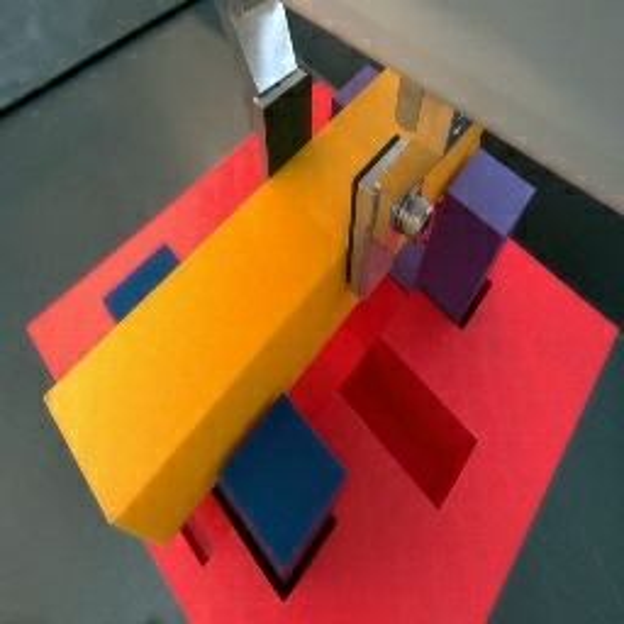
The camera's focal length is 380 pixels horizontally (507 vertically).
> Pixel (432, 391) — depth in mm?
193 mm.
> how far is pixel (201, 410) from pixel (115, 315) in real life
(Unit: mm)
62 mm.
> Pixel (405, 413) is how far from pixel (23, 486) in mm?
226 mm.
> How much distance separates the camera from pixel (201, 410) in mm?
102 mm.
> Tell me whether pixel (101, 127) is closer to the camera than pixel (15, 242).
No.
> Which is nearer to us in this shot, pixel (115, 315) or pixel (405, 413)?
Pixel (115, 315).
> How far is pixel (23, 486) from where the picture was taken in mm?
221 mm.
